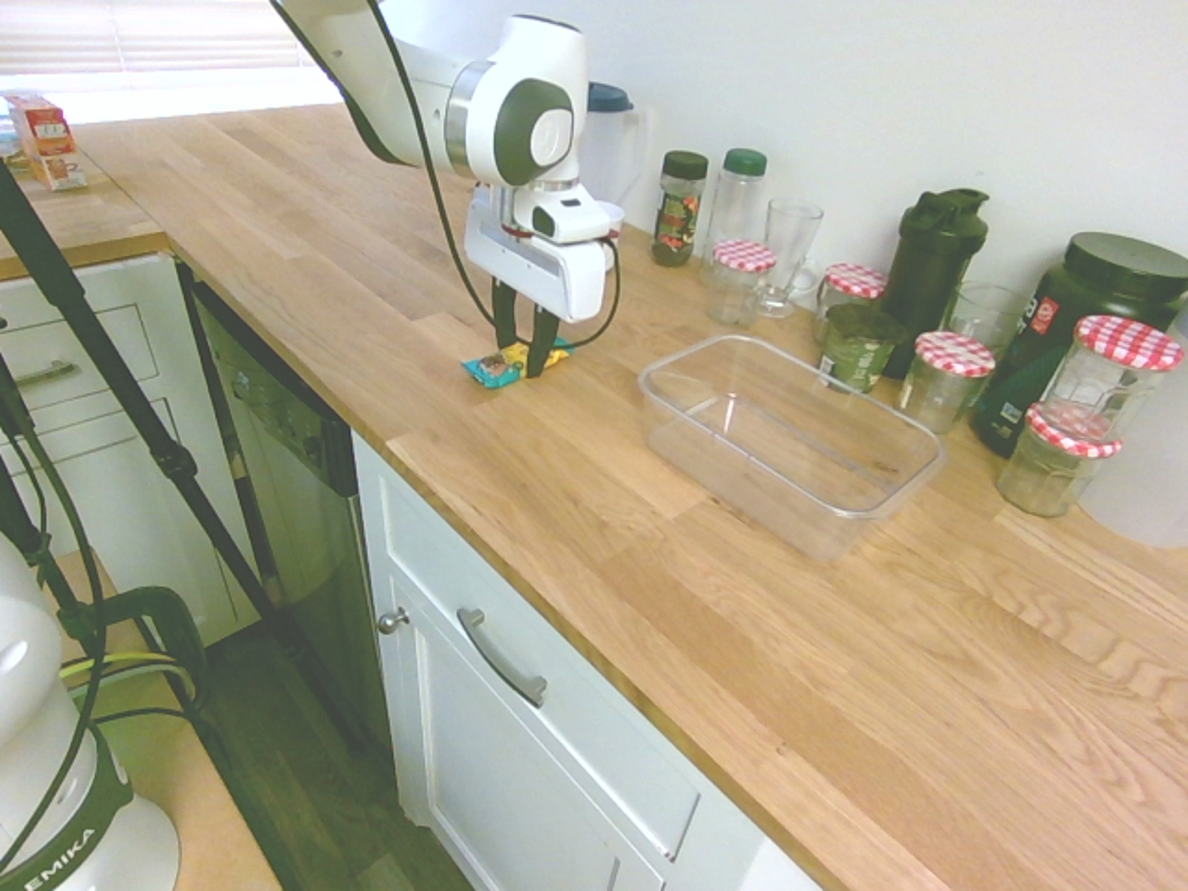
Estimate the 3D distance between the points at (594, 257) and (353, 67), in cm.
25.8
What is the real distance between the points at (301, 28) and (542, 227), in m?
0.25
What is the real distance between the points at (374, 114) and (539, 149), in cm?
13.9
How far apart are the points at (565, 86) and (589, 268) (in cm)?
15.7
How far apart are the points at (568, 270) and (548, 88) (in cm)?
15.7
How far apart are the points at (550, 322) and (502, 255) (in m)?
0.09
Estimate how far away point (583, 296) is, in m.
0.71
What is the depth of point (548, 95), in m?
0.59
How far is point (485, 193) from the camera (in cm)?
78.9
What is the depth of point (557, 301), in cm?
72.4
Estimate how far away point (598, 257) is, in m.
0.70
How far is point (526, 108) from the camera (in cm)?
57.4
